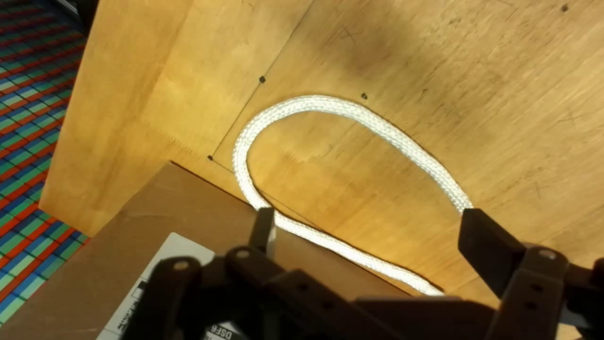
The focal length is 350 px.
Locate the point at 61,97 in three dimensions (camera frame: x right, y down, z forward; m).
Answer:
(-0.615, -0.190, 0.879)

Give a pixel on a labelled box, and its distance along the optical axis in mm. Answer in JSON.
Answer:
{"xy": [203, 203], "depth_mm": 341}

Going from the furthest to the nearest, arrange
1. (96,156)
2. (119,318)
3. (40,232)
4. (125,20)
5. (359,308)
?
(40,232) → (96,156) → (125,20) → (119,318) → (359,308)

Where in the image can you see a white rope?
[325,103]

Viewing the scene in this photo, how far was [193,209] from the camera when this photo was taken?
330mm

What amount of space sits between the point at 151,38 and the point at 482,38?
26.4 cm

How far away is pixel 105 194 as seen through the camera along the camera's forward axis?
40.4 cm

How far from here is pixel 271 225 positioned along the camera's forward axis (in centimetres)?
13.6

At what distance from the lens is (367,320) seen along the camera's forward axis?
0.250 ft

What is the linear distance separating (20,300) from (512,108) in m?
0.762

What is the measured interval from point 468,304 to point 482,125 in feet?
0.759

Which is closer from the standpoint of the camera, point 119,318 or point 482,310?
point 482,310

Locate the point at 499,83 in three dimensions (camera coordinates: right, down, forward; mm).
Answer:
(151, -69, 267)

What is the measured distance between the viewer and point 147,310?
88 mm

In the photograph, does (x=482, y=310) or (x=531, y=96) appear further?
(x=531, y=96)

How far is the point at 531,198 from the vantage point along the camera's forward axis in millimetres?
316

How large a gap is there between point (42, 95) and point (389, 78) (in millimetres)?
917

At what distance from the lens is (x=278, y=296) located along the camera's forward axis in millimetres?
88

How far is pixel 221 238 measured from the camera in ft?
1.049
